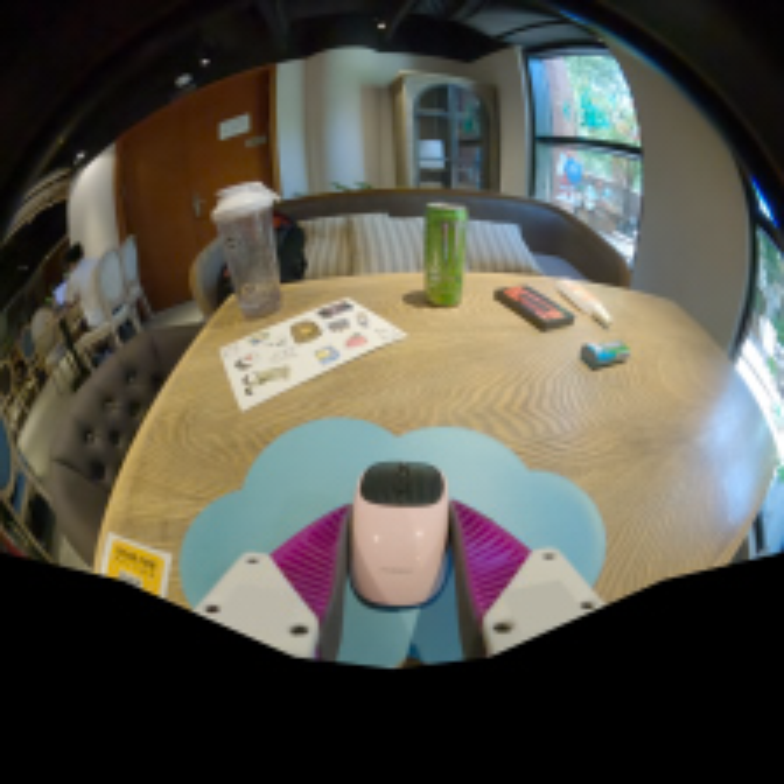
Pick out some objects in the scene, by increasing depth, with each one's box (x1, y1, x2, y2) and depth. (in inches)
- blue cloud-shaped mat: [178, 420, 606, 668]; 9.1 in
- small blue battery: [581, 343, 630, 368]; 12.3 in
- clear plastic cup: [214, 182, 280, 318]; 12.9 in
- white sticker sheet: [220, 298, 406, 410]; 14.0 in
- green drink can: [424, 203, 469, 308]; 14.1 in
- black and red box: [494, 287, 574, 329]; 16.6 in
- striped cushion: [350, 214, 424, 276]; 43.1 in
- striped cushion: [466, 220, 542, 273]; 43.7 in
- striped cushion: [298, 217, 354, 280]; 46.6 in

